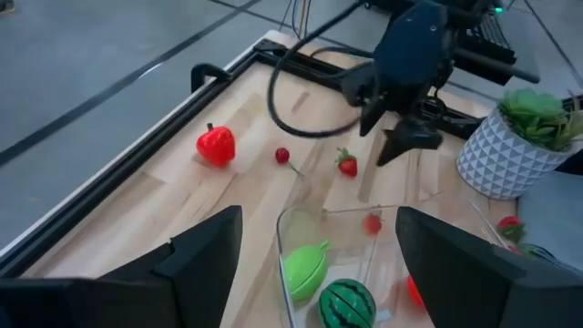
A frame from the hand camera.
To line the gripper up with the tupperware seen at (383, 227) in its own frame, it must move 0.182 meters down.
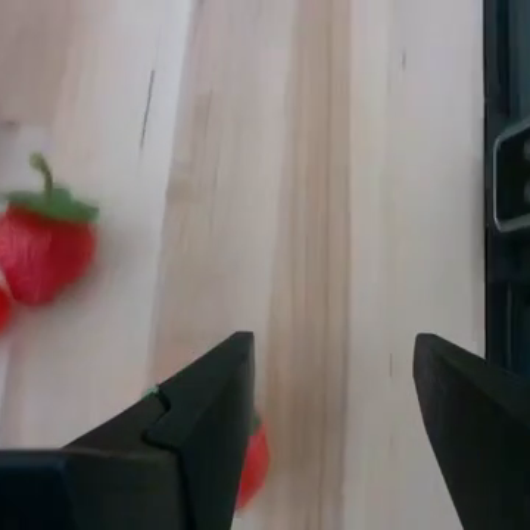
To line the gripper up with the small strawberry seen at (40, 245) in its own frame, it must move 0.012 meters up.
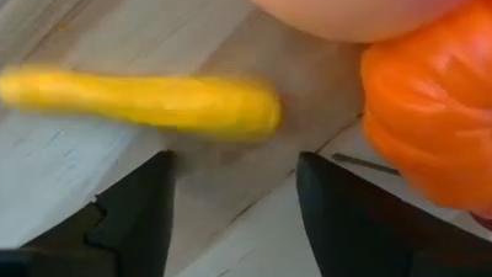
To line the gripper up with the thin yellow vegetable seen at (138, 104) in its own frame, it must move 0.022 meters up.
